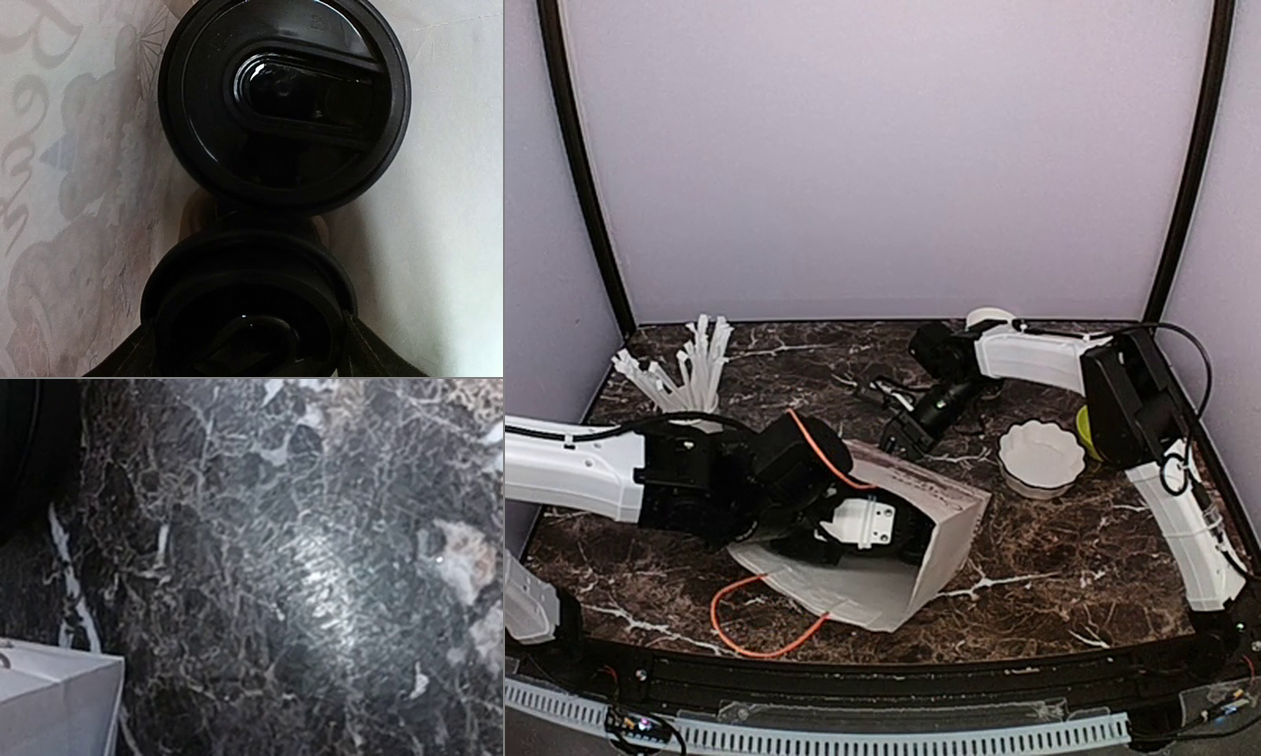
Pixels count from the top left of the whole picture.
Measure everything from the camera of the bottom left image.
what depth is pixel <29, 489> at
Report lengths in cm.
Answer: 19.3
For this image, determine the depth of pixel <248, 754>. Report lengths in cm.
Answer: 13.0
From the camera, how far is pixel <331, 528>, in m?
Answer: 0.124
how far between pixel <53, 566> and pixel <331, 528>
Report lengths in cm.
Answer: 11.3
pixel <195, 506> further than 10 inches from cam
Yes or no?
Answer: No
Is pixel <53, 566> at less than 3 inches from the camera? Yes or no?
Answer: No
